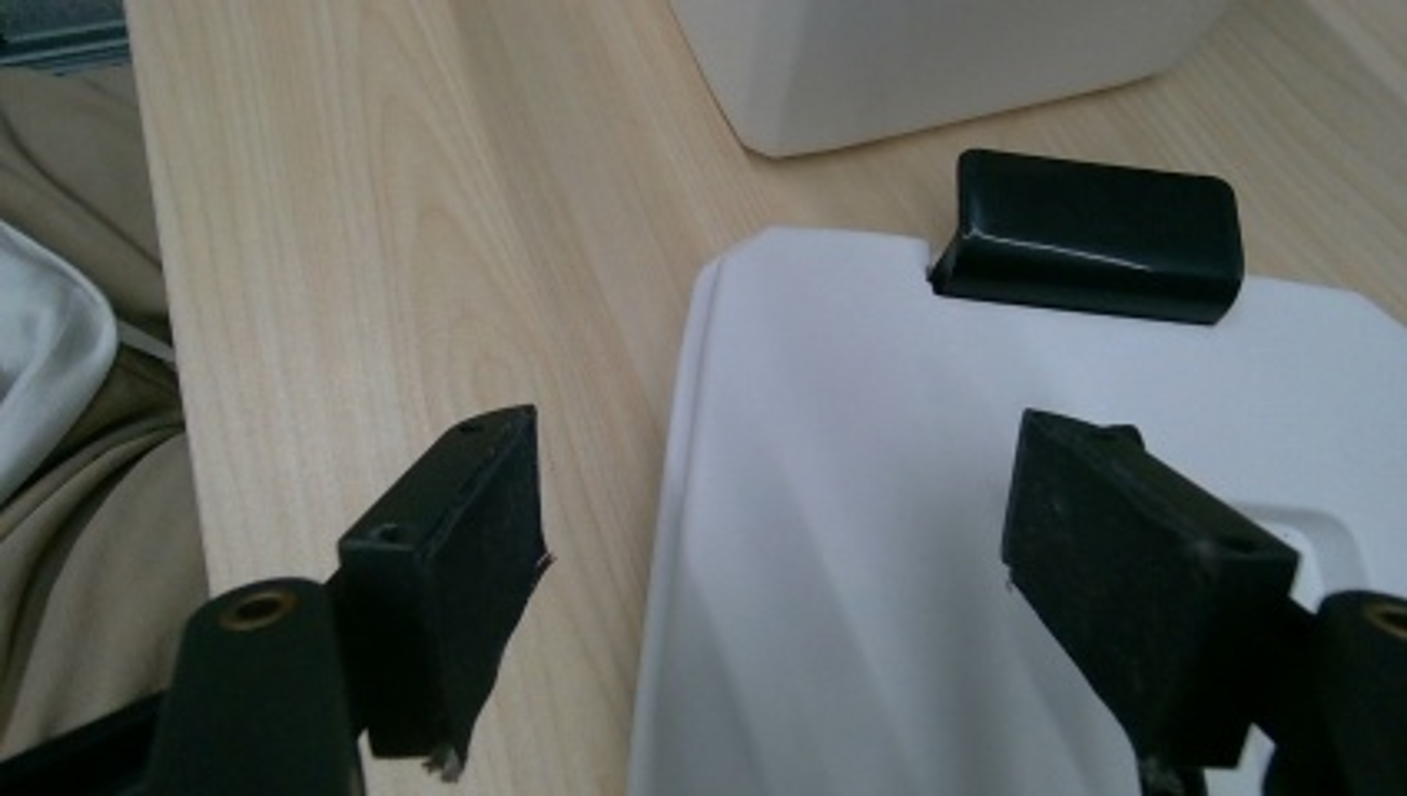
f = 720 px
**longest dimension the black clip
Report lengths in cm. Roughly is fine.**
7 centimetres.

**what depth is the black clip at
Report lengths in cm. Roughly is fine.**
16 centimetres.

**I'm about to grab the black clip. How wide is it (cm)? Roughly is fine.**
3 centimetres.

